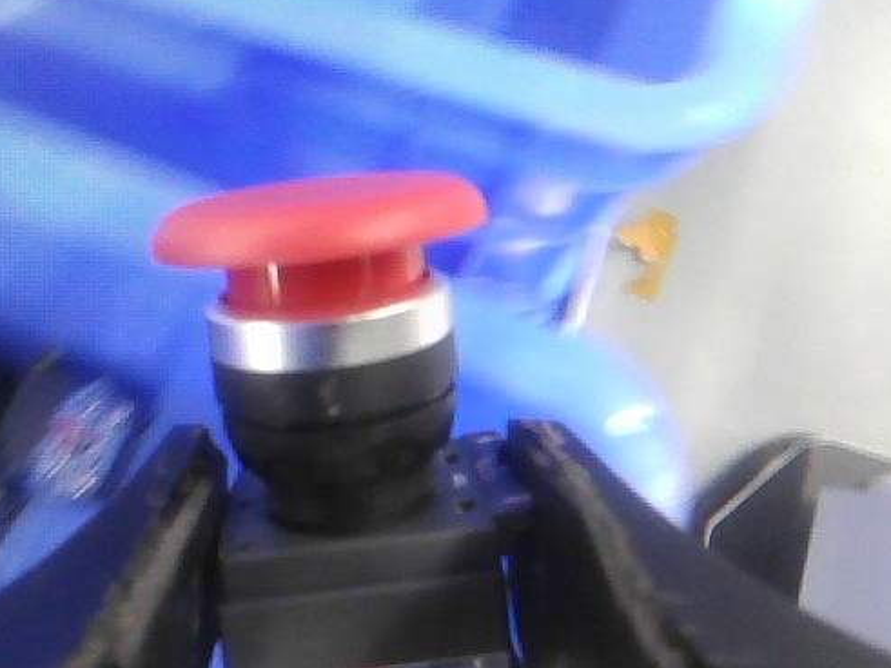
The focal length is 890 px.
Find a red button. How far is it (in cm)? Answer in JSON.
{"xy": [318, 245], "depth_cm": 8.7}
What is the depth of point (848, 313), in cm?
113.3
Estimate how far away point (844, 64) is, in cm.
126.4
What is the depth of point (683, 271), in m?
1.170
